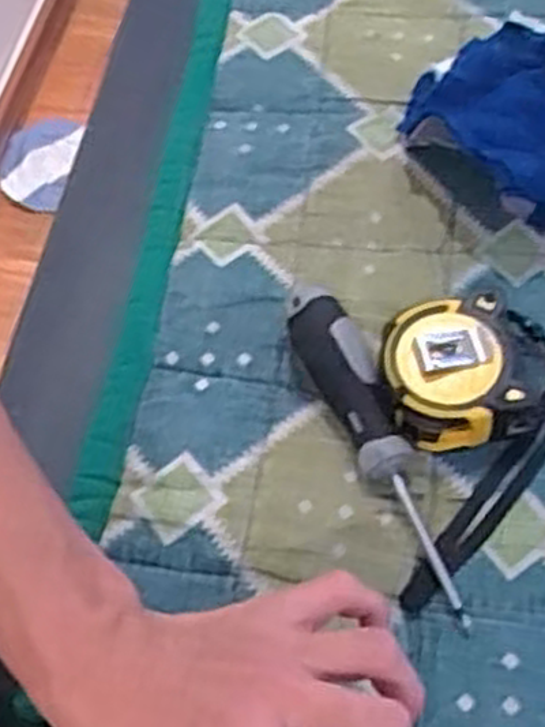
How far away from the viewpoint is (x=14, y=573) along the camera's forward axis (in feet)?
1.18

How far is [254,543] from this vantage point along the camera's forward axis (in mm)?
461

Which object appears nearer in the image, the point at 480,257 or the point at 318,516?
the point at 318,516

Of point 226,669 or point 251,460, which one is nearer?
point 226,669

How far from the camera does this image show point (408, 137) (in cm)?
54.6

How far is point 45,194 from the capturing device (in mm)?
1541

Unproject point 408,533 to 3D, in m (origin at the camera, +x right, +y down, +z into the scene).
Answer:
(0.060, 0.075, 0.456)

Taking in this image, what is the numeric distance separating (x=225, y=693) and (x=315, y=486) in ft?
0.43

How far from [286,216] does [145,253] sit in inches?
3.09

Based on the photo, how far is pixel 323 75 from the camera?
599 millimetres

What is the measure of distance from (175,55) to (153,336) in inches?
7.88

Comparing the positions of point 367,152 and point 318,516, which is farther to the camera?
point 367,152

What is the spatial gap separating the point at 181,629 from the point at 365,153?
29.4 cm

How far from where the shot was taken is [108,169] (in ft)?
1.92

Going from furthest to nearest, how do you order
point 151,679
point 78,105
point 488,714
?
point 78,105
point 488,714
point 151,679

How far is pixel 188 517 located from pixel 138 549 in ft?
0.09

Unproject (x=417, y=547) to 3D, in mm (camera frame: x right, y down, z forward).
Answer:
(63, 80, 452)

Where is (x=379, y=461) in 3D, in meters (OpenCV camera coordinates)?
(0.047, 0.043, 0.458)

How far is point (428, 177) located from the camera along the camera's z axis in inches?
21.98

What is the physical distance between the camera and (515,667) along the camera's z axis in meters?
0.42

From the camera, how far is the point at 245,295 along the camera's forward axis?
0.53m

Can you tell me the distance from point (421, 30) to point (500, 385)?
262 mm

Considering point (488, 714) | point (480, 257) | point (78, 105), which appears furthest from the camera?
point (78, 105)
